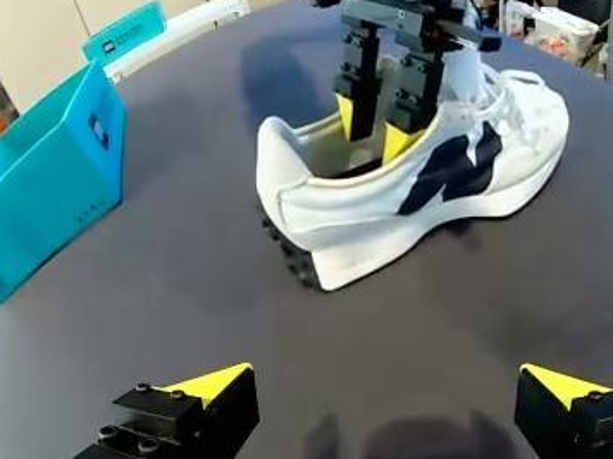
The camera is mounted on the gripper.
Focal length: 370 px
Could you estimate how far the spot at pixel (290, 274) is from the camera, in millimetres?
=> about 294 millimetres
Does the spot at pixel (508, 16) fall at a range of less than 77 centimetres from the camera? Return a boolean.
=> false
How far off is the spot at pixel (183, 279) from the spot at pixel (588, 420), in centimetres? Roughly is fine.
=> about 33 centimetres
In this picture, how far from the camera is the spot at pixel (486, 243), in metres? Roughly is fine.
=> about 0.26 metres
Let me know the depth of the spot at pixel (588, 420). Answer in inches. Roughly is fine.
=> about 2 inches
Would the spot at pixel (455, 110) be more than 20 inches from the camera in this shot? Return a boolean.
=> false
